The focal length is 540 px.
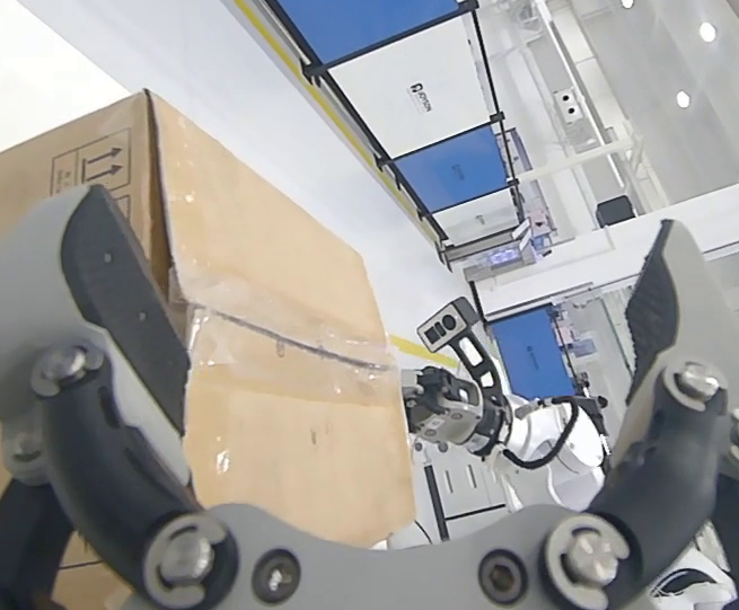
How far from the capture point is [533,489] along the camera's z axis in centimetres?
54.2

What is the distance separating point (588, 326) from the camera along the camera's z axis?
7179 mm

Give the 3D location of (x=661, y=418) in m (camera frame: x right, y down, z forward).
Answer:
(0.043, 0.017, 0.081)

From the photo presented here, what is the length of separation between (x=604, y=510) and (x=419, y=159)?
442.5cm

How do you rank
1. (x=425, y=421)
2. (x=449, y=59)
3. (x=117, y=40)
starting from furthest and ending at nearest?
1. (x=449, y=59)
2. (x=117, y=40)
3. (x=425, y=421)

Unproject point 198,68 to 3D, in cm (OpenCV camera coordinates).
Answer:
(-66.2, -89.8, 194.8)

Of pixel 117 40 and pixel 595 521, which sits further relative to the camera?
pixel 117 40

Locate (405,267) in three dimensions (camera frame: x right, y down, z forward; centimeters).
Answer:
(29.0, -29.5, 427.0)

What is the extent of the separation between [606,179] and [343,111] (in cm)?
418.6

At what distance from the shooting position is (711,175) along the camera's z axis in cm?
588.7

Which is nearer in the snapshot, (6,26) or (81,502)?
(81,502)

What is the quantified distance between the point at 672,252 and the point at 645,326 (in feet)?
0.06

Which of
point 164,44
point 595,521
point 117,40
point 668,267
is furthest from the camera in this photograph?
point 164,44

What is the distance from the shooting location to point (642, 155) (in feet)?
20.78

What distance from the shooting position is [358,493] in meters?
0.40

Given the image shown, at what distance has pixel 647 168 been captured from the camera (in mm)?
6309

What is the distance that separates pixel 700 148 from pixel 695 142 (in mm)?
86

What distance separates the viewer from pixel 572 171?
640.9 cm

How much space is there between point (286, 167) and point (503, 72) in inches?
182.60

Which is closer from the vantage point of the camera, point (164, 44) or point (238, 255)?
point (238, 255)

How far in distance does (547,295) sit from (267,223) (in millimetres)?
6163

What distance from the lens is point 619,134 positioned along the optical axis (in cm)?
639.7

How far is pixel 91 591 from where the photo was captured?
22.8cm
